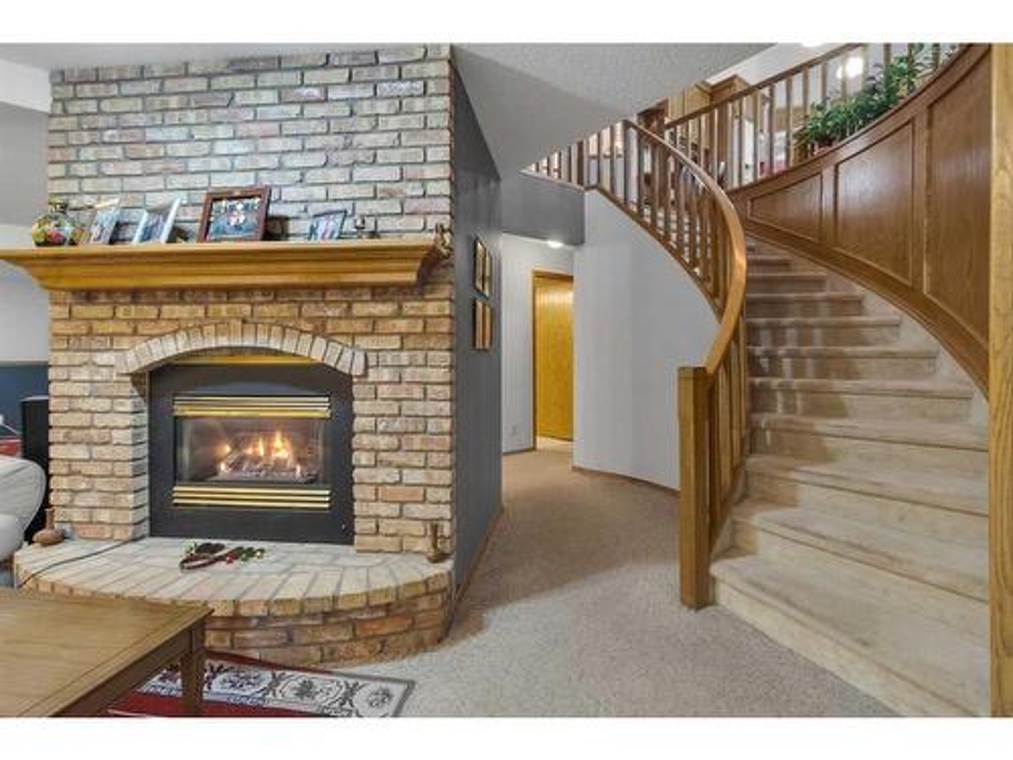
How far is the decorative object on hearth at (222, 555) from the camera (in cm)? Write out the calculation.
Opposite edges: (178, 564), (266, 550)
Real size ≈ 34.6 cm
Size in pixels = √((266 − 178)² + (564 − 550)²) = 89 px
Focal length ≈ 550 px
Depth = focal length × real size / size in pixels = 550 × 34.6 / 89 = 213.8 cm
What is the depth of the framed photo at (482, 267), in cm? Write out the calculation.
Opposite edges: (483, 240), (483, 295)
Real size ≈ 28.7 cm
Size in pixels = 295 − 240 = 55 px
Depth = focal length × real size / size in pixels = 550 × 28.7 / 55 = 287.0 cm
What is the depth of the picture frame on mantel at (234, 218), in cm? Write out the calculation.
Opposite edges: (201, 215), (268, 215)
Real size ≈ 26.3 cm
Size in pixels = 268 − 201 = 67 px
Depth = focal length × real size / size in pixels = 550 × 26.3 / 67 = 215.9 cm
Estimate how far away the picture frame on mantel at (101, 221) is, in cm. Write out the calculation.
Opposite edges: (111, 199), (97, 244)
Real size ≈ 19.2 cm
Size in pixels = √((111 − 97)² + (244 − 199)²) = 47 px
Depth = focal length × real size / size in pixels = 550 × 19.2 / 47 = 224.7 cm
